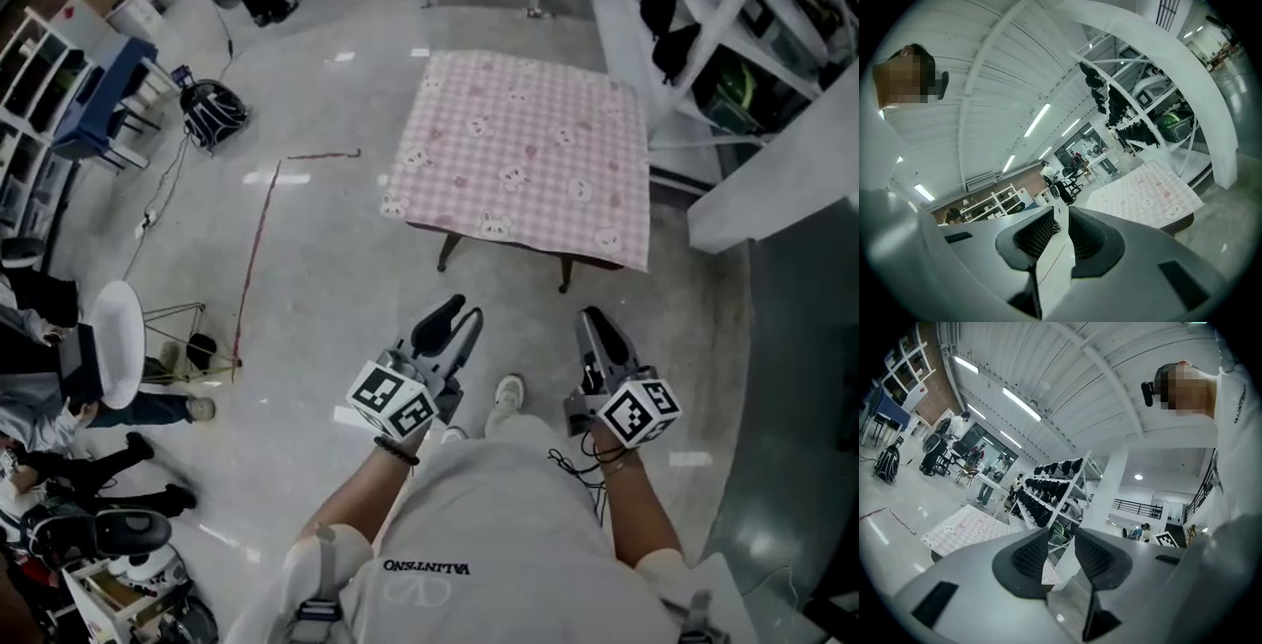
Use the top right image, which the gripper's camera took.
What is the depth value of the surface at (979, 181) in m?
About 3.42 m from the camera.
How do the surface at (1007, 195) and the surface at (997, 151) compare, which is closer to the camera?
It looks like the surface at (997, 151) is nearer.
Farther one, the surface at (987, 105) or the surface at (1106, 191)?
The surface at (987, 105) is the farther one.
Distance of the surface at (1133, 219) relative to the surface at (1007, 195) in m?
Best guess: 5.08 m.
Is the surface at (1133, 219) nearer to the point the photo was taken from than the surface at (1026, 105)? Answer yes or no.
Yes
